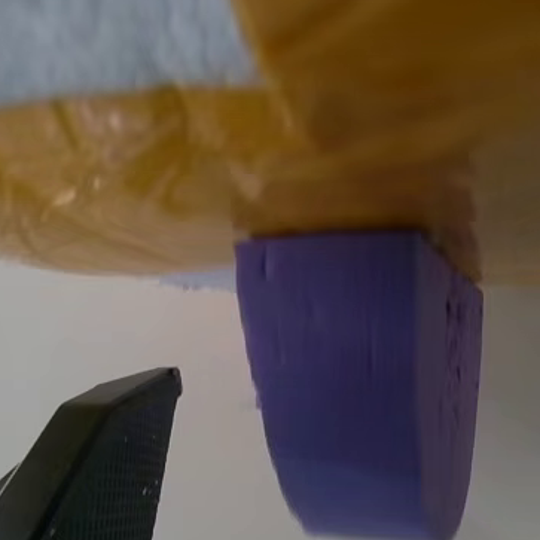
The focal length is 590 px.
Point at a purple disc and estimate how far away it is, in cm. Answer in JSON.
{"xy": [363, 393], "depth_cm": 7.1}
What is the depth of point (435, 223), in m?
0.074
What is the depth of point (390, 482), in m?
0.074
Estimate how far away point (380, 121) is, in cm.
4.6
